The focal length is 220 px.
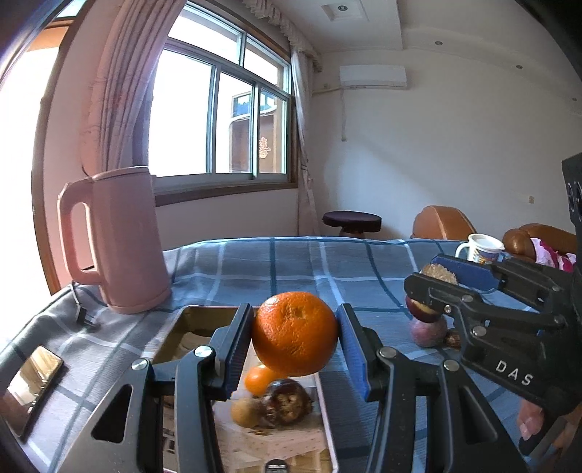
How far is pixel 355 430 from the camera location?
0.139 meters

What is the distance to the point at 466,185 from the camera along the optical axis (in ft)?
6.188

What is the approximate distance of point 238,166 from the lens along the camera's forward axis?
5.711 ft

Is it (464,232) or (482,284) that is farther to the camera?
(464,232)

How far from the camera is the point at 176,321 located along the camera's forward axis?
0.217 metres

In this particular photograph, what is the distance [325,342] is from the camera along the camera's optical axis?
10.0 cm

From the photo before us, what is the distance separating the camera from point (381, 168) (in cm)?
232.0

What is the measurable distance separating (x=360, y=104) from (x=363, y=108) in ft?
0.237

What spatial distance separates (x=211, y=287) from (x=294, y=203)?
2.230 metres

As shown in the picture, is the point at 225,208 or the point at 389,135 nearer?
the point at 225,208

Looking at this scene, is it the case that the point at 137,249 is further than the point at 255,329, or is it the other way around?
the point at 137,249

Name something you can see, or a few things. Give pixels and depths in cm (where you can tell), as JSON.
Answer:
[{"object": "dark cut fruit", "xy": [288, 400], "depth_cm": 14.4}, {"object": "pink kettle", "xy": [116, 239], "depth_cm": 26.1}, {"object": "phone", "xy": [30, 381]}, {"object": "small tan fruit", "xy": [245, 413], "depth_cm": 14.0}, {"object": "purple fruit", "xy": [428, 332], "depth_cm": 21.8}, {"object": "gold tin tray", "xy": [203, 321], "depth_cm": 25.4}]

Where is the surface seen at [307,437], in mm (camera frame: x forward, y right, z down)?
(136, 12, 153)

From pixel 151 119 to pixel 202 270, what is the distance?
3.580 feet

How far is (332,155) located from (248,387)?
273.2 cm

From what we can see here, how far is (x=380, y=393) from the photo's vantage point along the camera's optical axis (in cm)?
6.2

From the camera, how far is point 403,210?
2.340m

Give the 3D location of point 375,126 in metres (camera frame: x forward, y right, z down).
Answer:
(2.180, 0.957, -1.443)
